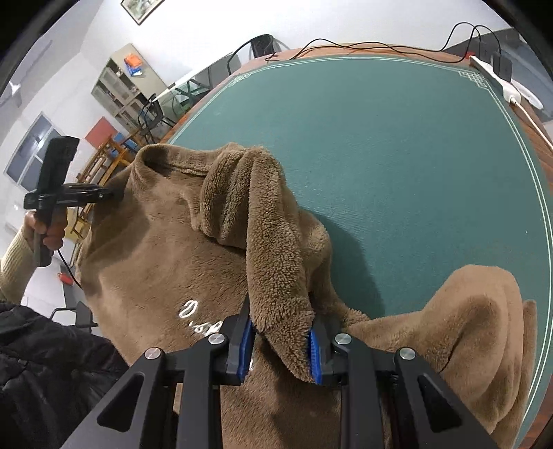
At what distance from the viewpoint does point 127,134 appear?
292.1 cm

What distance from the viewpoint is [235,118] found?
324 mm

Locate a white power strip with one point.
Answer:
(500, 82)

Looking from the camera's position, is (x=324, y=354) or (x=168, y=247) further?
(x=168, y=247)

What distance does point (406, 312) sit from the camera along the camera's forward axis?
0.388 feet

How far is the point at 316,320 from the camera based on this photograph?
0.090m

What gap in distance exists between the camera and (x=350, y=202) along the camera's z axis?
170 millimetres

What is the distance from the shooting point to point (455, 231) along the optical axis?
12.3 cm

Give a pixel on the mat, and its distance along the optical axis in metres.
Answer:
(414,155), 0.164 metres

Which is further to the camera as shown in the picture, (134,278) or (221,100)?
(221,100)

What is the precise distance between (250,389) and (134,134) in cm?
386.3

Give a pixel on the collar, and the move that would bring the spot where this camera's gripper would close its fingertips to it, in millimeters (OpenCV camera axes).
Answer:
(162, 162), offset (-143, -135, 85)

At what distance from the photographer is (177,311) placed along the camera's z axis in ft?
0.471

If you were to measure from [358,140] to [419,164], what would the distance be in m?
0.071

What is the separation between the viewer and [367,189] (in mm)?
169

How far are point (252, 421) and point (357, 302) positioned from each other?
0.103 meters

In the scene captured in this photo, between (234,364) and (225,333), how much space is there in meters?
0.021

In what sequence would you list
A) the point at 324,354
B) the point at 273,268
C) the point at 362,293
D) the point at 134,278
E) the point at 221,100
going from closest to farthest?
1. the point at 324,354
2. the point at 273,268
3. the point at 362,293
4. the point at 134,278
5. the point at 221,100

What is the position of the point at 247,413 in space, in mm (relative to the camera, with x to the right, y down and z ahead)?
(-19, 99, 95)

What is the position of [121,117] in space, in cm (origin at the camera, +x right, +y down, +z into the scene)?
(-310.4, -247.6, 274.7)
